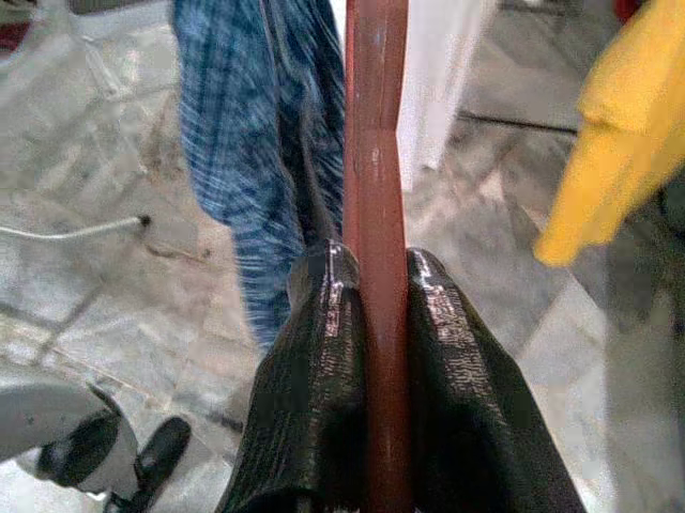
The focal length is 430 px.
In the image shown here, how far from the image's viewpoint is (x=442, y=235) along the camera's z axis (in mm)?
1019

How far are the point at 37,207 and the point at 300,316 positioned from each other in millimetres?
1275

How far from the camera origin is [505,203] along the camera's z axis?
1069 millimetres

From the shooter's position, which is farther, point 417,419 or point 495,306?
point 495,306

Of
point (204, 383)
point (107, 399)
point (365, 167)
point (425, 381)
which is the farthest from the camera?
point (204, 383)

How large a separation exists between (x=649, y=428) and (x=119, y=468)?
89.1cm

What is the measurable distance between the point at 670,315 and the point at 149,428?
3.513 ft

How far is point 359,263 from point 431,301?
1.6cm

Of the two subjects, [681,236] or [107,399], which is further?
[681,236]

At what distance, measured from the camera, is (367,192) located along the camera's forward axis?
8.8 cm

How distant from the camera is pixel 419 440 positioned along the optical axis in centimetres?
6.4

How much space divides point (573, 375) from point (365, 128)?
915 mm

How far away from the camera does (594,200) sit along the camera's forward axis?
720 millimetres

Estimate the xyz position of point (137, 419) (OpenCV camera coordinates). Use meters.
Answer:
(-0.385, 0.324, 0.808)

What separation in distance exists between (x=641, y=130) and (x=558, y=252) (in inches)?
11.68

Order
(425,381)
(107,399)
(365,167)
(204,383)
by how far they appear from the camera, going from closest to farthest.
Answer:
(425,381) < (365,167) < (107,399) < (204,383)

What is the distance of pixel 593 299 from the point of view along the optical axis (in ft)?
3.028

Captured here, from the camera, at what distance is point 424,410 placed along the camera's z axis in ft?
0.207

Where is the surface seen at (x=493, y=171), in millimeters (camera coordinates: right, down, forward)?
(399, -202, 1131)

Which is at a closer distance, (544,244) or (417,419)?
(417,419)

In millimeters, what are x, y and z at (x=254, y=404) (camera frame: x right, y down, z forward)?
(-12, 22, 60)

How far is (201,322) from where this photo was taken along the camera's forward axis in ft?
2.978

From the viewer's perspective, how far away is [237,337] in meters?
0.888
